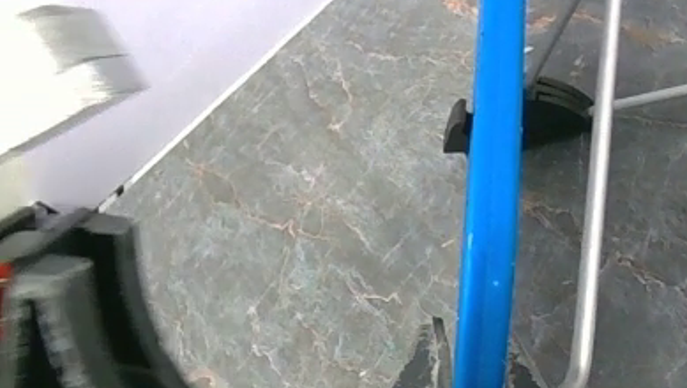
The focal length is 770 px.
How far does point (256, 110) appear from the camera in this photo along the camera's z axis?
53.6 cm

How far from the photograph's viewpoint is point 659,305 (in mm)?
267

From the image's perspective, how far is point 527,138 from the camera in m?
0.352

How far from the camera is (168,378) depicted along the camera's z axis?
238 mm

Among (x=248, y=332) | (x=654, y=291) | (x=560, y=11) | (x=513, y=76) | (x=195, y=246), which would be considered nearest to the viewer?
(x=513, y=76)

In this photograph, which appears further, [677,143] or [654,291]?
[677,143]

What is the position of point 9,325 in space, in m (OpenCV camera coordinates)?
(-0.073, 0.030, 0.185)

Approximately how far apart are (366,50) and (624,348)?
28.0 cm

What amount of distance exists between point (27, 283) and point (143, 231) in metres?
0.368

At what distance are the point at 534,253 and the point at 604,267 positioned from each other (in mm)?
36

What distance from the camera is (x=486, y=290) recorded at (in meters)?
0.101

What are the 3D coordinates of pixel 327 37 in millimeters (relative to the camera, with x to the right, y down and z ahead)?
(-8, -103, 527)

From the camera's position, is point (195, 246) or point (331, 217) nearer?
point (331, 217)

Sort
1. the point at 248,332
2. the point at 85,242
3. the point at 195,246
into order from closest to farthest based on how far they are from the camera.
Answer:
1. the point at 85,242
2. the point at 248,332
3. the point at 195,246

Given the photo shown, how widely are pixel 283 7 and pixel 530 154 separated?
0.340 metres

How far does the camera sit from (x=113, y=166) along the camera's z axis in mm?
694

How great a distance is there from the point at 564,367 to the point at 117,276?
0.162 metres

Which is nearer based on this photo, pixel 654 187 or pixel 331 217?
pixel 654 187

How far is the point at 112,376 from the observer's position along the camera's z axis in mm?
202

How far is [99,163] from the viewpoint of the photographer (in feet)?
2.266

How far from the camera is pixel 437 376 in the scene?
0.108m

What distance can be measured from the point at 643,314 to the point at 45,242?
7.82 inches

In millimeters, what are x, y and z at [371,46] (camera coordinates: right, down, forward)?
(20, -91, 488)
